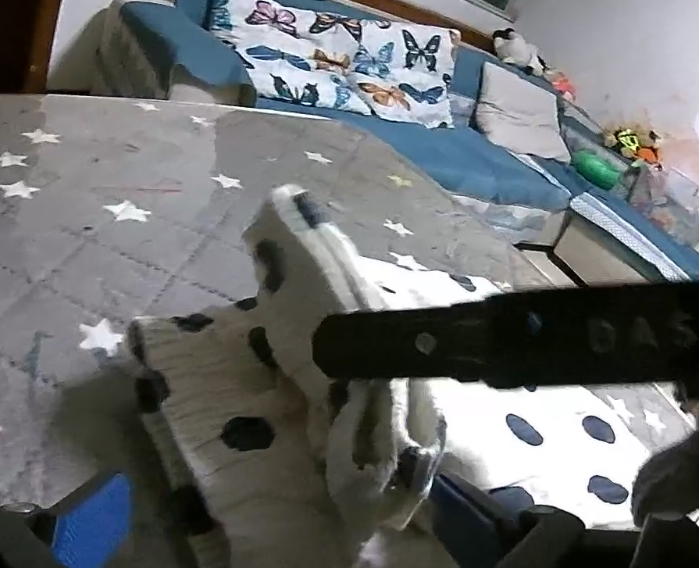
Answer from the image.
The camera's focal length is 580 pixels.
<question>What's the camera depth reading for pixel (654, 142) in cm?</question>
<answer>about 281.9 centimeters</answer>
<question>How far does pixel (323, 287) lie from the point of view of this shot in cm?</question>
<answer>about 18.9 centimeters</answer>
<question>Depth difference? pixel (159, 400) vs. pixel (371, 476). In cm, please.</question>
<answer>about 4.2 centimeters</answer>
